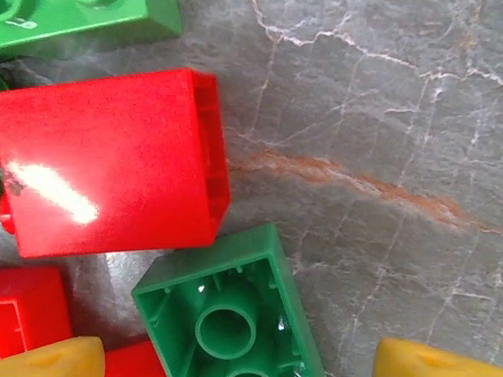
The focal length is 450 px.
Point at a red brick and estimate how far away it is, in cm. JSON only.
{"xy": [108, 161], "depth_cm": 7.9}
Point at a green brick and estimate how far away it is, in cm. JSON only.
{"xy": [251, 361], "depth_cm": 9.8}
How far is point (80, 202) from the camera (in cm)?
8.1
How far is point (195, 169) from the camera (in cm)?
7.8
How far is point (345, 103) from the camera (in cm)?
10.4
